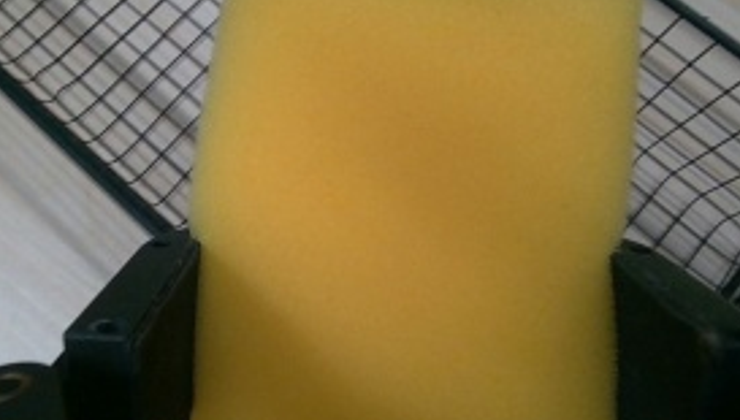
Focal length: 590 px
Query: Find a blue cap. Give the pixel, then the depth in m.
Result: I don't see any blue cap in this image.
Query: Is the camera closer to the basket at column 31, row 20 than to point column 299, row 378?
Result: no
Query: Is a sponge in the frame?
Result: yes
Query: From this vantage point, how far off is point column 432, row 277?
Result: Around 0.08 meters.
